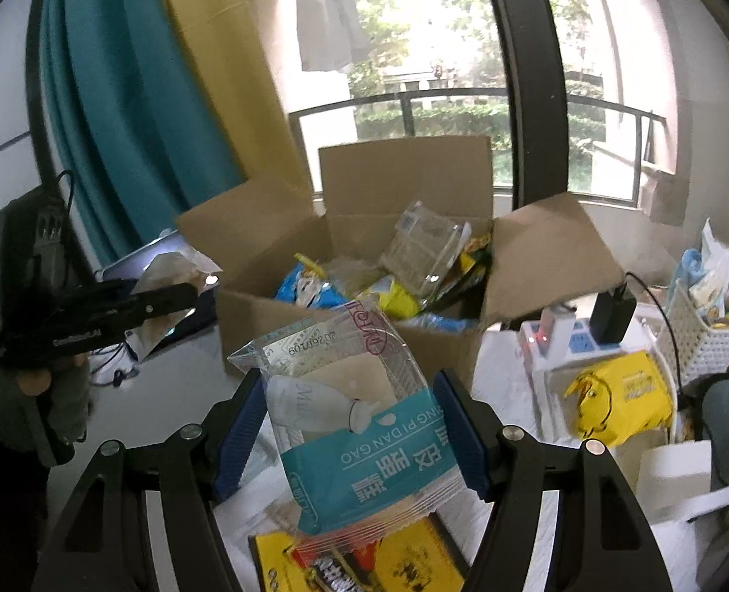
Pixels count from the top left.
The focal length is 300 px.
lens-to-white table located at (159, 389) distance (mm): 353
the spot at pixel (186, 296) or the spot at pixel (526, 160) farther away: spot at pixel (526, 160)
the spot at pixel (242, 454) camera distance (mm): 78
